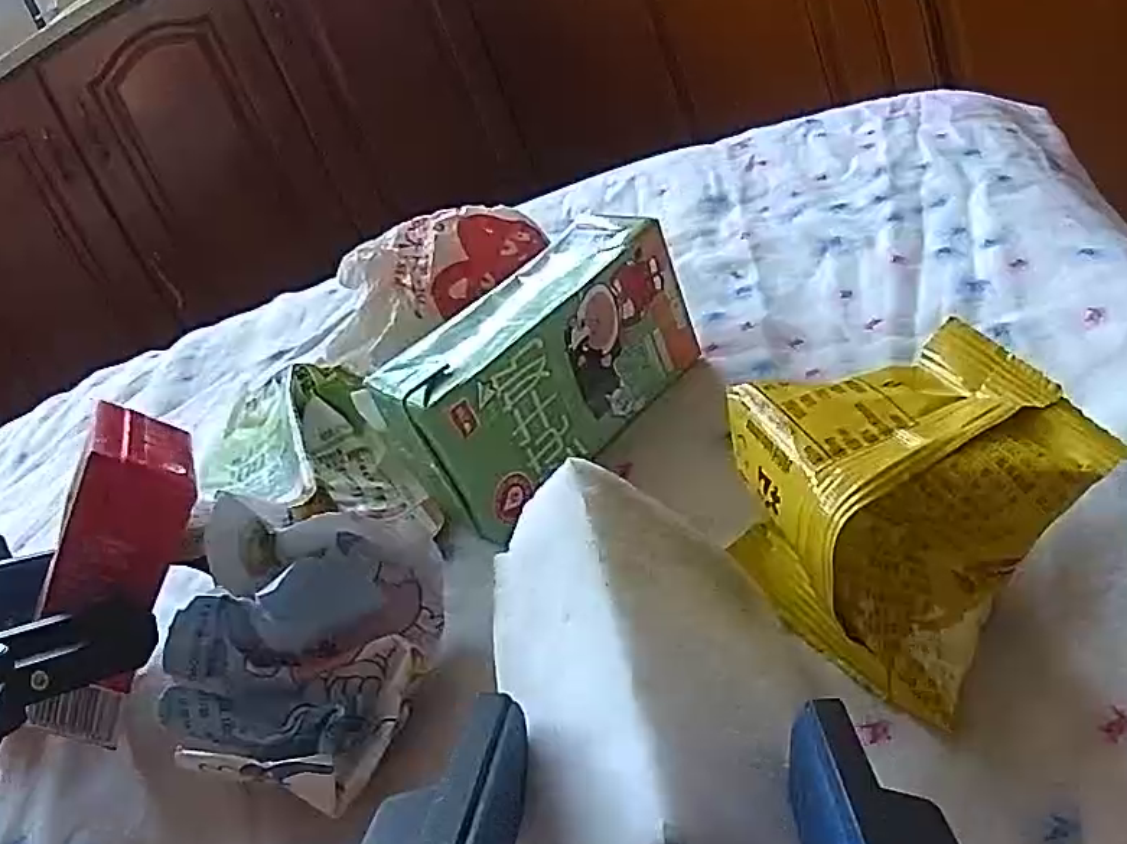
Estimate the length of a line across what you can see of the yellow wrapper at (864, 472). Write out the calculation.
Physical size ≈ 6.0 cm
Opposite edges: (735, 387), (1014, 570)
Apparent size = √((1014 − 735)² + (570 − 387)²) = 334 px
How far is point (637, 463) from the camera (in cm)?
22.2
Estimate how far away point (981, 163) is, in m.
0.285
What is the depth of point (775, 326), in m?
0.247
